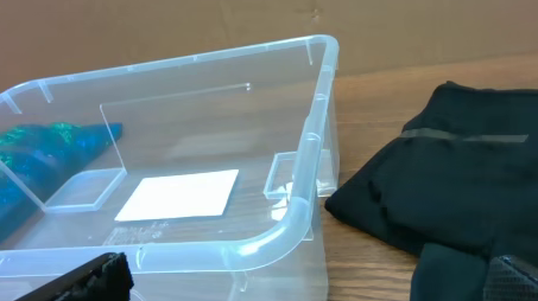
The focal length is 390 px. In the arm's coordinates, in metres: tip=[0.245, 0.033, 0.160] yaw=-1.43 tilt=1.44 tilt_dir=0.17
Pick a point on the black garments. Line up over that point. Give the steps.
Black garments: at (489, 184)
Spot straight below the gripper: below the picture
Offset right in the picture ≈ 0.113 m
Offset up in the picture ≈ 0.165 m
Picture right, in the arm's axes = (cos(yaw), sin(yaw)) = (cos(-1.43), sin(-1.43)) = (0.140, -0.990)
Picture up, in the arm's axes = (-sin(yaw), cos(yaw)) = (0.990, 0.140)
Move = offset right × picture right + offset up × picture up = 0.113 × (0.140, -0.990) + 0.165 × (0.990, 0.140) = (0.179, -0.089) m
Goal = tip + move = (0.245, 0.033) + (0.179, -0.089) = (0.424, -0.056) m
Distance to move = √(0.179² + (-0.089)²) = 0.200 m
Lined up already (within 0.02 m)? 0.200 ≥ 0.02, so no
